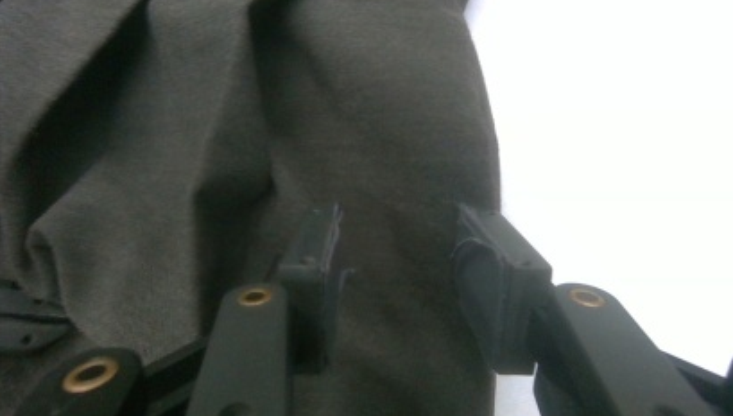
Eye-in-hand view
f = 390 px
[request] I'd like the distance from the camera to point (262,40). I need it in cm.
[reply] 16.1 centimeters
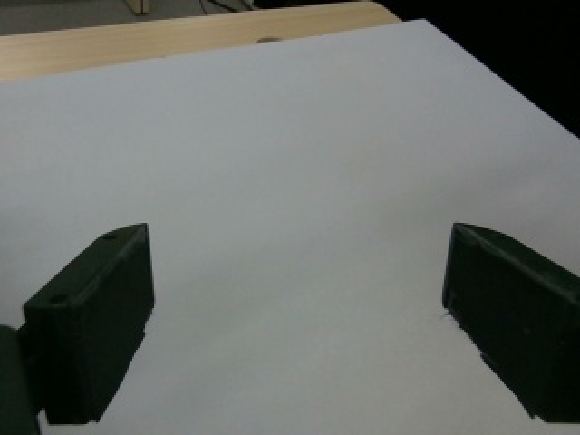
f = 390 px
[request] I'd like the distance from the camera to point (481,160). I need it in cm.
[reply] 42.0 centimeters
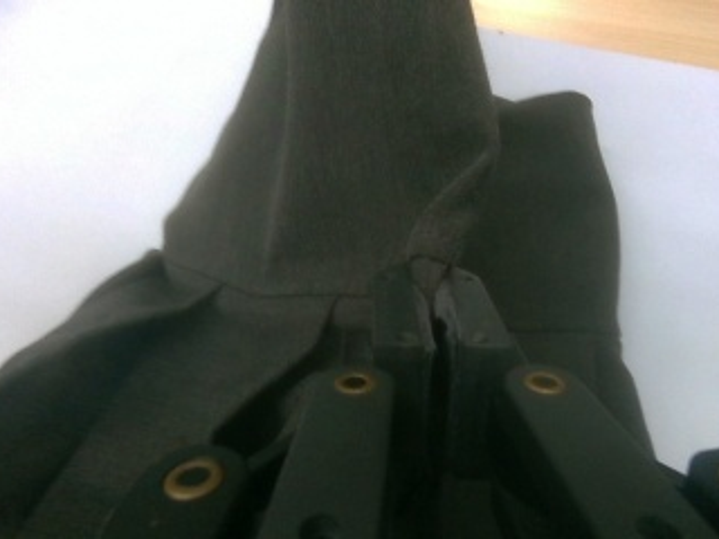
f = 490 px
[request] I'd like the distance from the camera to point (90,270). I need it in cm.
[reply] 30.7 centimeters
